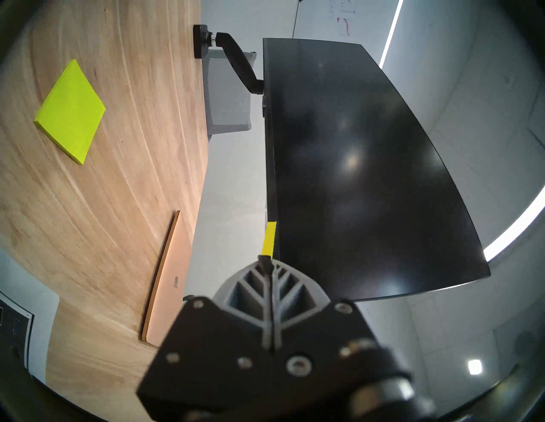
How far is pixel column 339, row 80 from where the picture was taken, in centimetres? ~50.6 cm
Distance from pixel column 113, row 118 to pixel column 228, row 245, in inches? ~99.0 in
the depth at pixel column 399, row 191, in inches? ~13.1 in
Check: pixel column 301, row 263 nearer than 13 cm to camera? no
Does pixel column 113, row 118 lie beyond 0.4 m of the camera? no
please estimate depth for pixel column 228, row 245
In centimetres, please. ~265.3 cm
